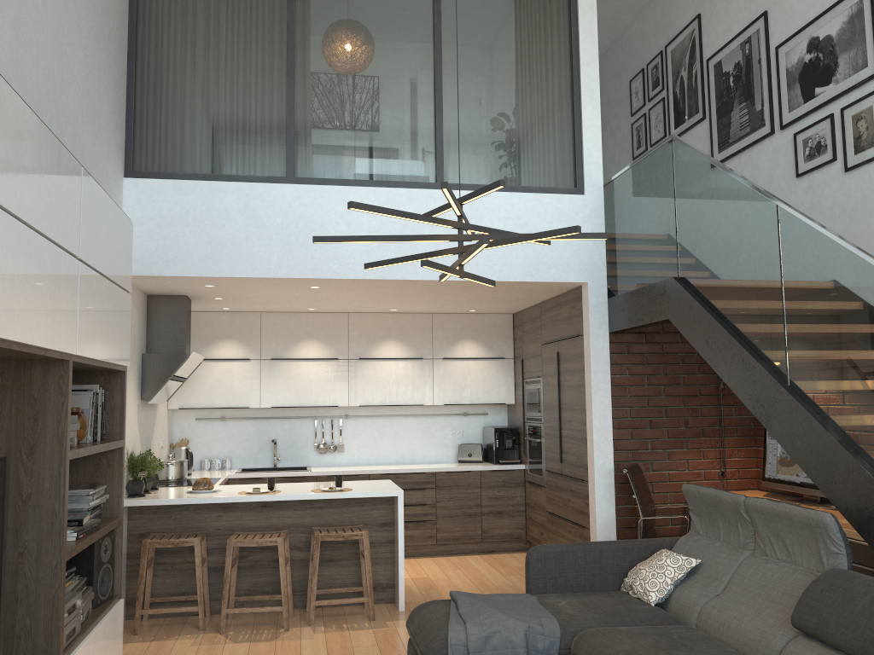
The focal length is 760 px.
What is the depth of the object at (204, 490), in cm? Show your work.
Edge pixels: (187, 490), (222, 490)
True span ≈ 26.3 cm
Apparent span = 222 - 187 = 35 px
Depth = focal length · true span / apparent span = 760 · 26.3 / 35 = 571.1 cm
